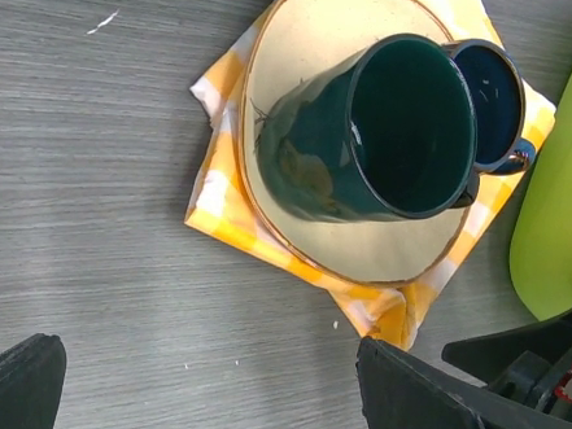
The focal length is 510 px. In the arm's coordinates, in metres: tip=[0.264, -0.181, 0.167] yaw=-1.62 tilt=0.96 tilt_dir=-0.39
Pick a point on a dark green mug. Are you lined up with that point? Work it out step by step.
Dark green mug: at (376, 132)
Going straight down, the gripper lands at: (95, 316)
Error right in the picture ≈ 0.162 m
Error up in the picture ≈ 0.113 m
Picture right, in the arm's axes = (cos(yaw), sin(yaw)) = (cos(-1.62), sin(-1.62)) = (-0.049, -0.999)
Picture up, in the arm's axes = (-sin(yaw), cos(yaw)) = (0.999, -0.049)
Move = error right × picture right + error up × picture up = 0.162 × (-0.049, -0.999) + 0.113 × (0.999, -0.049) = (0.105, -0.167) m
Goal = tip + move = (0.264, -0.181) + (0.105, -0.167) = (0.369, -0.348) m
Length of the move = √(0.105² + (-0.167)²) = 0.197 m
Lined up (within 0.02 m)? 0.197 ≥ 0.02, so no
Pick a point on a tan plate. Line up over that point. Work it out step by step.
Tan plate: at (350, 249)
Going straight down, the gripper lands at: (95, 316)
Error right in the picture ≈ 0.154 m
Error up in the picture ≈ 0.042 m
Picture right, in the arm's axes = (cos(yaw), sin(yaw)) = (cos(-1.62), sin(-1.62)) = (-0.049, -0.999)
Picture up, in the arm's axes = (-sin(yaw), cos(yaw)) = (0.999, -0.049)
Move = error right × picture right + error up × picture up = 0.154 × (-0.049, -0.999) + 0.042 × (0.999, -0.049) = (0.034, -0.156) m
Goal = tip + move = (0.264, -0.181) + (0.034, -0.156) = (0.298, -0.337) m
Length of the move = √(0.034² + (-0.156)²) = 0.160 m
Lined up before the move (within 0.02 m)? 0.160 ≥ 0.02, so no
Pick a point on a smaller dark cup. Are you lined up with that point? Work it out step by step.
Smaller dark cup: at (494, 93)
Going straight down, the gripper lands at: (95, 316)
Error right in the picture ≈ 0.230 m
Error up in the picture ≈ 0.140 m
Picture right, in the arm's axes = (cos(yaw), sin(yaw)) = (cos(-1.62), sin(-1.62)) = (-0.049, -0.999)
Picture up, in the arm's axes = (-sin(yaw), cos(yaw)) = (0.999, -0.049)
Move = error right × picture right + error up × picture up = 0.230 × (-0.049, -0.999) + 0.140 × (0.999, -0.049) = (0.129, -0.237) m
Goal = tip + move = (0.264, -0.181) + (0.129, -0.237) = (0.393, -0.418) m
Length of the move = √(0.129² + (-0.237)²) = 0.270 m
Lined up (within 0.02 m)? 0.270 ≥ 0.02, so no
